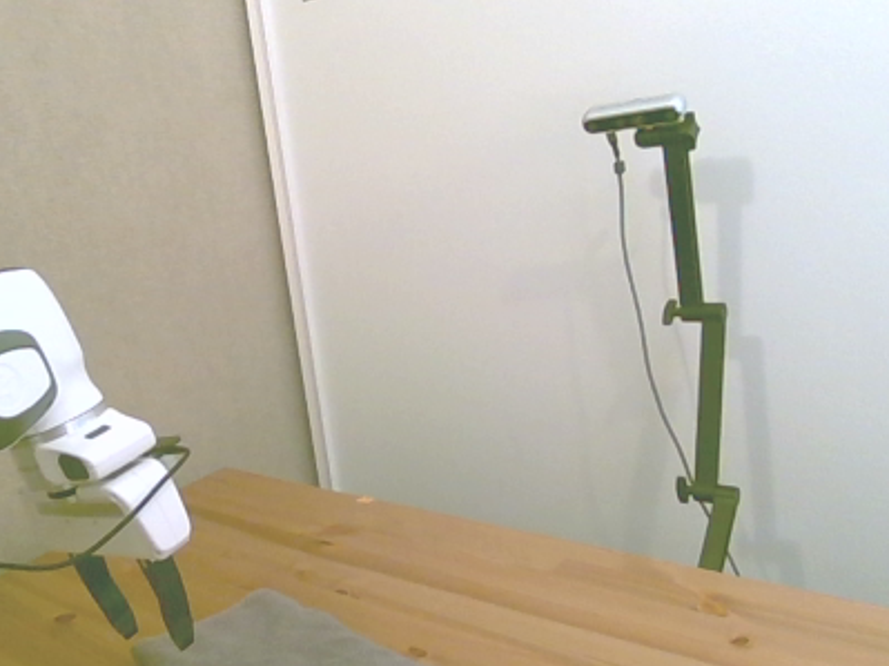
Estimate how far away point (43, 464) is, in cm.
70.2
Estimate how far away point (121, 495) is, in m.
0.678
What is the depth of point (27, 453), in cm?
70.6
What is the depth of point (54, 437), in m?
0.701
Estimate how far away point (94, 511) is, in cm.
73.5
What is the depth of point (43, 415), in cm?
66.5
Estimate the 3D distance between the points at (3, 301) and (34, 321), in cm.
2.8
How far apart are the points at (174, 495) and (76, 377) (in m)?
0.126
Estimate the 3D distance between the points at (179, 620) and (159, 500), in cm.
12.5
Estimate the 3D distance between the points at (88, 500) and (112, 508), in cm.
3.3
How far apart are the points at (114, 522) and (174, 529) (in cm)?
5.5
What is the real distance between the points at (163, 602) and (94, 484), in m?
0.122
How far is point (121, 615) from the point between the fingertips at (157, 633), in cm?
4.4
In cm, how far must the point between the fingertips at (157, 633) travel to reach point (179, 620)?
5.6
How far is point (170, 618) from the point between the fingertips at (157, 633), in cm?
6.1
